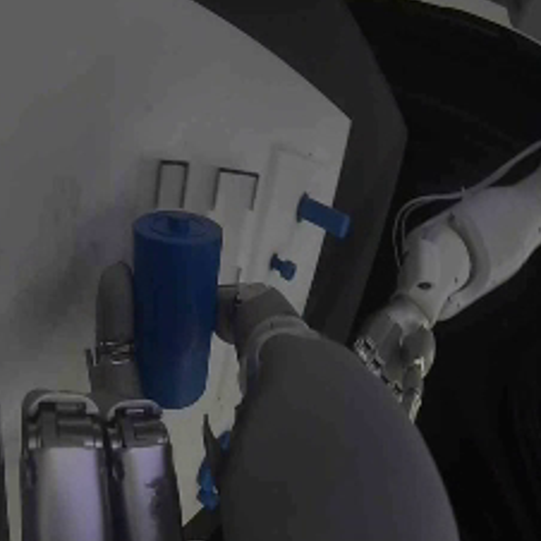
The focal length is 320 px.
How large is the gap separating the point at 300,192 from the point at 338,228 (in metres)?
0.044

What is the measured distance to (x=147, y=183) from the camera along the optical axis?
150mm

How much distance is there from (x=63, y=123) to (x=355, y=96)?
13.47 inches

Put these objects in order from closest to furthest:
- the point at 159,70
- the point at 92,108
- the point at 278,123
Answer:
the point at 92,108 < the point at 159,70 < the point at 278,123

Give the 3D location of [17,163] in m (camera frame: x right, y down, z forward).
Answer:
(-0.088, -0.037, 0.092)

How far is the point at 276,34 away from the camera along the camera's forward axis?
0.214 meters

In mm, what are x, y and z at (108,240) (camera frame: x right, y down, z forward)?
(-74, -14, 138)

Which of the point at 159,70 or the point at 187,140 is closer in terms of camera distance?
the point at 159,70

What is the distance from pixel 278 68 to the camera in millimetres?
225

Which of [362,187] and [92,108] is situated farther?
[362,187]

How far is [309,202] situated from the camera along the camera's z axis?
0.948ft

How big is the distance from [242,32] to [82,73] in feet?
0.357

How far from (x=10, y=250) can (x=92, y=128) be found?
0.052 m

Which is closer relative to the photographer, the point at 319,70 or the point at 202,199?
the point at 202,199

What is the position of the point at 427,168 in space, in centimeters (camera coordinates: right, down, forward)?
(63.3, -34.0, 125.4)

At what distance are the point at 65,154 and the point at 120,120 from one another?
0.029 metres

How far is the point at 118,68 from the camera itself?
0.121m

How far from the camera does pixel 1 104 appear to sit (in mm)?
82

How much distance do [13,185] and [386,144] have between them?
0.573m

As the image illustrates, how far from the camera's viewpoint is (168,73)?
145 mm

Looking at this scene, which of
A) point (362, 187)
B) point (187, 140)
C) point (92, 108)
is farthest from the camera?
point (362, 187)

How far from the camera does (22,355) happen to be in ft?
0.352

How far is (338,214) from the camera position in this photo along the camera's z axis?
0.276 meters
